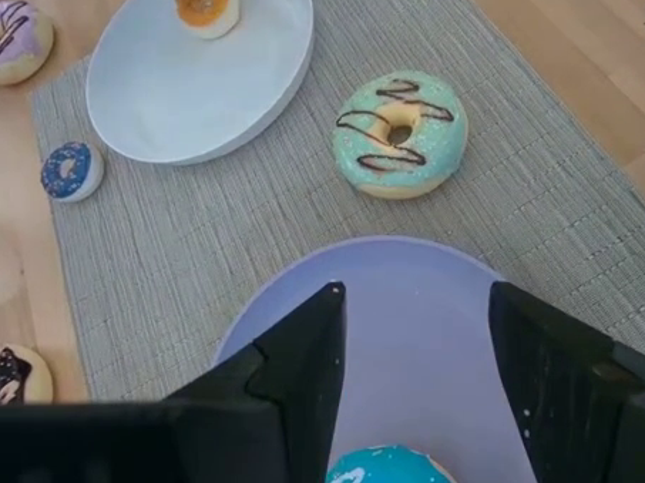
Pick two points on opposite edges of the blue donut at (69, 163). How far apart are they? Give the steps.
True size ≈ 4.6 cm
Edge pixels: (50, 194), (83, 144)
Size in pixels = √((83 − 50)² + (194 − 144)²) = 60 px
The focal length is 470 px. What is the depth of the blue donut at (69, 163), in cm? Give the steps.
Distance from the camera = focal length × true size / size in pixels = 470 × 4.6 / 60 = 36.0 cm
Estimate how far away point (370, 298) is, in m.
0.273
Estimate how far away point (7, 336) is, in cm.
34.1
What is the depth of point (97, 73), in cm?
37.6
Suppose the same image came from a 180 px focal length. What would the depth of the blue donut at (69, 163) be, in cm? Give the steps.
Distance from the camera = focal length × true size / size in pixels = 180 × 4.6 / 60 = 13.8 cm
